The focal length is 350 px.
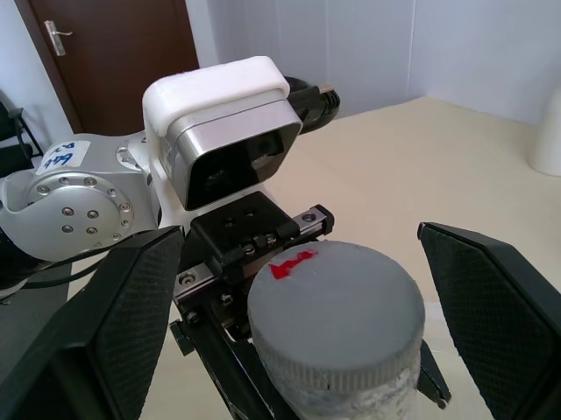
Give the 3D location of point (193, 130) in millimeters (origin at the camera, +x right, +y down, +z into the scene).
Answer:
(-23, -22, 97)

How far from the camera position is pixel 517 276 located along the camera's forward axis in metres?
0.065

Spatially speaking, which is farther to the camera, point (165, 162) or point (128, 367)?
point (165, 162)

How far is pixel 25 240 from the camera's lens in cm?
19.1

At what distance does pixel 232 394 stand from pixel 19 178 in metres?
0.171

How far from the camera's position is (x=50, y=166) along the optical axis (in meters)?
0.181

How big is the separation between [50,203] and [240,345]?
0.133 meters

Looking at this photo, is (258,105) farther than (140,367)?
Yes

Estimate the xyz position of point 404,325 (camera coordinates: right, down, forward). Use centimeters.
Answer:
(3.1, 2.8, 8.2)

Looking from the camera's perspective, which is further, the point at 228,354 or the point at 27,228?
the point at 27,228

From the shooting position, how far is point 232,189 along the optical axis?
5.46 inches

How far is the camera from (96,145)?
0.660ft

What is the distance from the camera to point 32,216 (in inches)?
7.18

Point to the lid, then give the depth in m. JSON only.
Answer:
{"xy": [337, 310], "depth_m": 0.084}

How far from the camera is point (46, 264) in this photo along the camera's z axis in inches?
8.43

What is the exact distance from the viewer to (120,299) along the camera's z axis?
0.063m

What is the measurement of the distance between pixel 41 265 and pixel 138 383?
18.9cm
